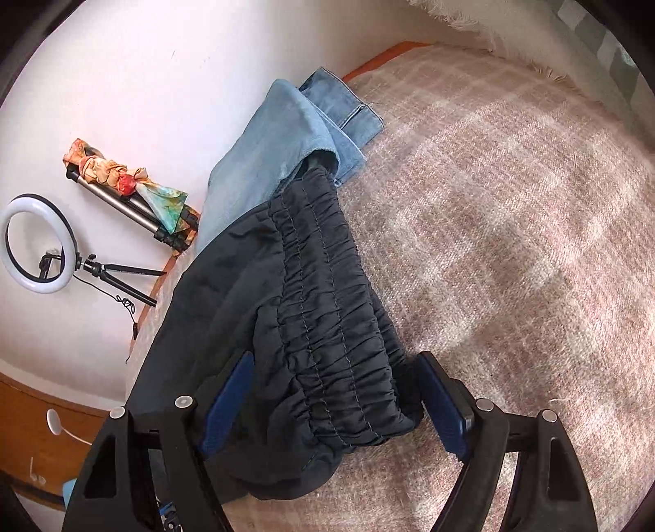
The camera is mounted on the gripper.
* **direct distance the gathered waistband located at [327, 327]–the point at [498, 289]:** 7.4 centimetres.
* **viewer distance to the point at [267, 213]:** 14.9 centimetres.
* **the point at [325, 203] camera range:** 13.8 centimetres.
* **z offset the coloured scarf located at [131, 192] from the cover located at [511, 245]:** 20.3 centimetres.
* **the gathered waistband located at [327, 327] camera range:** 10.7 centimetres.
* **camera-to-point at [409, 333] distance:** 10.6 centimetres.
